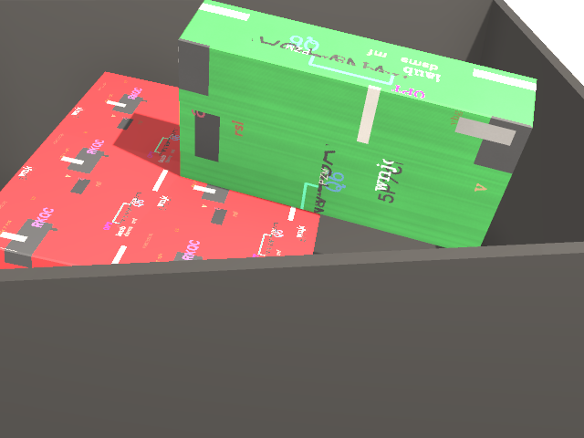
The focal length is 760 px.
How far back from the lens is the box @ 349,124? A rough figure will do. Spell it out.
thirty-eight centimetres

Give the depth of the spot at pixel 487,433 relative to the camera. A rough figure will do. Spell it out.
forty centimetres

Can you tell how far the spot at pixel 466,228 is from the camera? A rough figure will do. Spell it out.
forty-one centimetres

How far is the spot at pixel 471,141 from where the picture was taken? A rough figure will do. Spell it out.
thirty-seven centimetres

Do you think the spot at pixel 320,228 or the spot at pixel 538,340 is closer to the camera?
the spot at pixel 538,340

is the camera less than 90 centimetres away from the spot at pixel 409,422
yes

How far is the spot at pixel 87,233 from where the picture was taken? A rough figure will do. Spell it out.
thirty-nine centimetres

